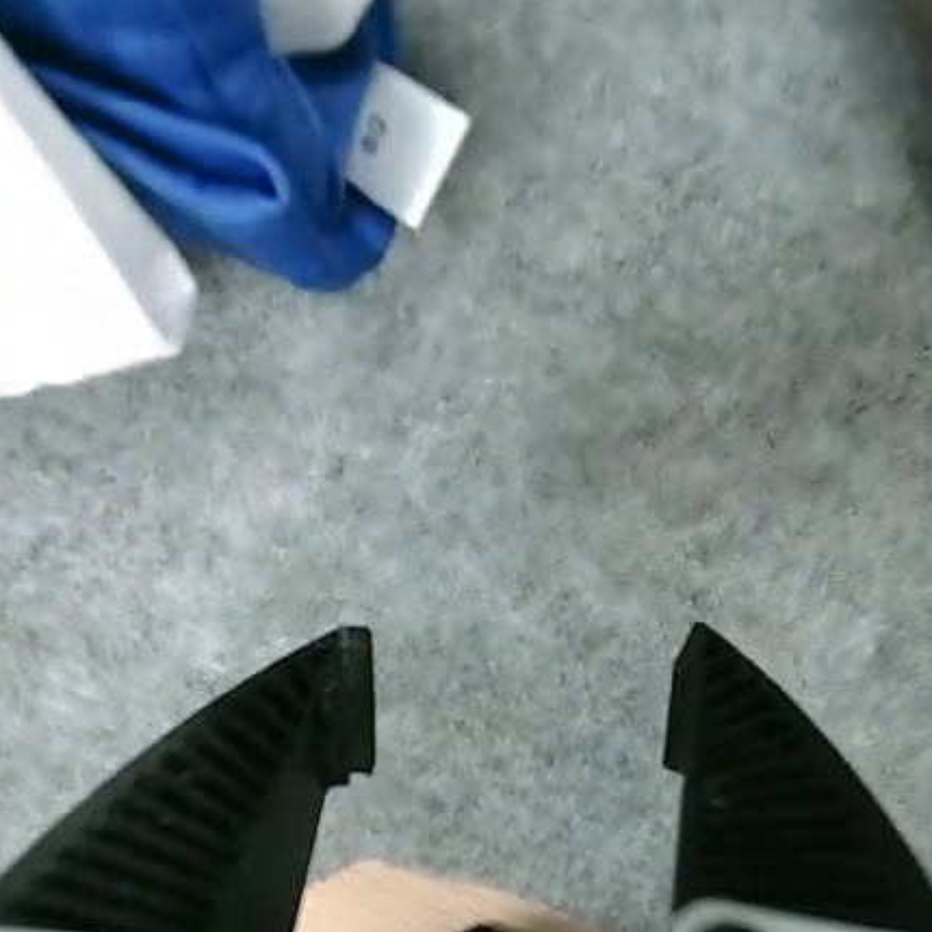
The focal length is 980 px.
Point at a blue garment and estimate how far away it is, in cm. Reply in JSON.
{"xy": [228, 135], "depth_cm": 9.4}
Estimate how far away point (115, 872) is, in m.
0.086
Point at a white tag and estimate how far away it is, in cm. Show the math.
Location: (408, 137)
Opposite edges: (371, 198), (426, 87)
Apparent size = √((426 − 371)² + (198 − 87)²) = 124 px
Actual size ≈ 1.4 cm
Distance = focal length × actual size ÷ apparent size = 980 × 1.4 ÷ 124 = 11.1 cm
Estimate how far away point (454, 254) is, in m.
0.148
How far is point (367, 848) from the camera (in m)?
0.199
